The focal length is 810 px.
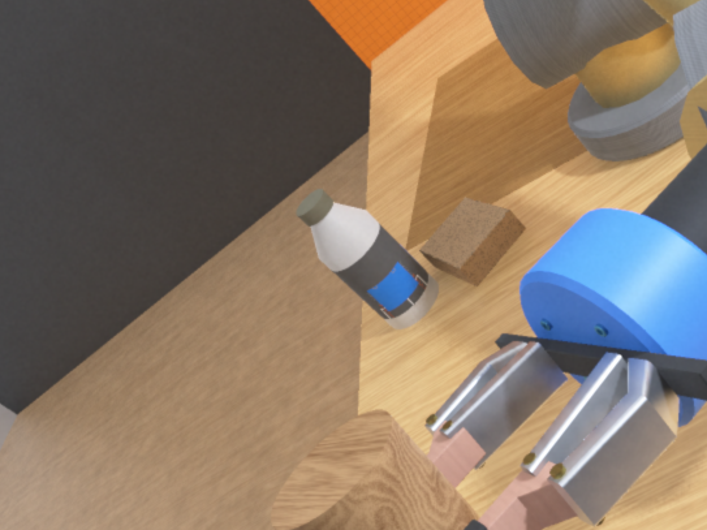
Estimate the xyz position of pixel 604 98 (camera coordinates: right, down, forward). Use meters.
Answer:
(0.201, -0.134, 0.631)

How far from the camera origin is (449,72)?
41.21 inches

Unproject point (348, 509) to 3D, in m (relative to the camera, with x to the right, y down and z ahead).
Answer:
(-0.001, 0.067, 0.226)

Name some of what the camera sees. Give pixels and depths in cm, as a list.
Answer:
- bottle (369, 259): 66.5 cm
- box (473, 240): 67.0 cm

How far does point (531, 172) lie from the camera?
728mm

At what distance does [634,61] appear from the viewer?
0.596m

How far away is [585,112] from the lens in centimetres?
65.9

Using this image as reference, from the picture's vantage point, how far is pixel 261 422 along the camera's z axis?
2677 millimetres

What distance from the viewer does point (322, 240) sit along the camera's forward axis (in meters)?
0.665

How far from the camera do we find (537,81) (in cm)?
62.0

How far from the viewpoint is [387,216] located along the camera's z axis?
34.75 inches
